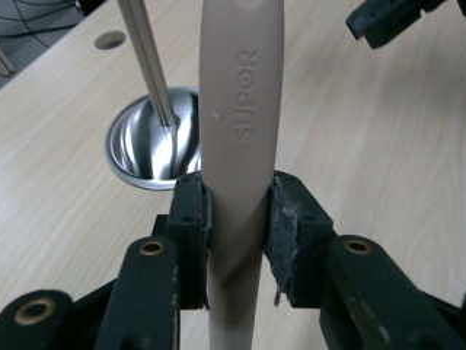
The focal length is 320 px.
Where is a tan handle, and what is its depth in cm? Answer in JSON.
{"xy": [242, 24], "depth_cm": 7.6}
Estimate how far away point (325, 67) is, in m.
0.403
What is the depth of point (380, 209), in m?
0.281
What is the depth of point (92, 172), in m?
0.336
